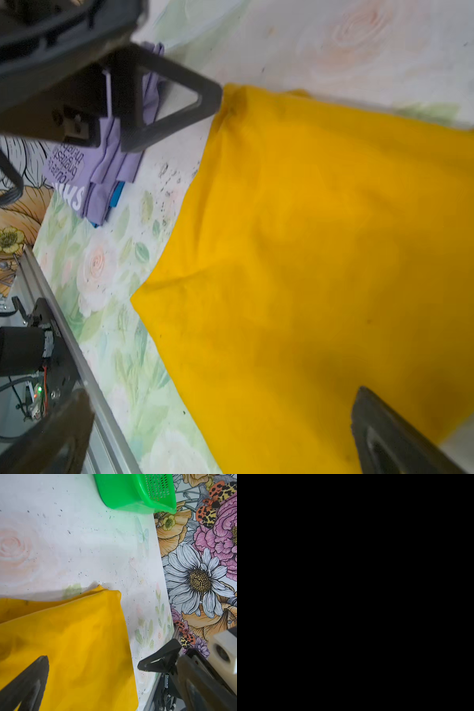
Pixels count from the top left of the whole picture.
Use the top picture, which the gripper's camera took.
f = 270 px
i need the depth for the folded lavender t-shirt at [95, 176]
335 mm
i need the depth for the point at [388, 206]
140 mm
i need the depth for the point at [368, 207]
146 mm
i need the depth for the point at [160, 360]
241 mm
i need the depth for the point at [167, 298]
220 mm
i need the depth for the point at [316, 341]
145 mm
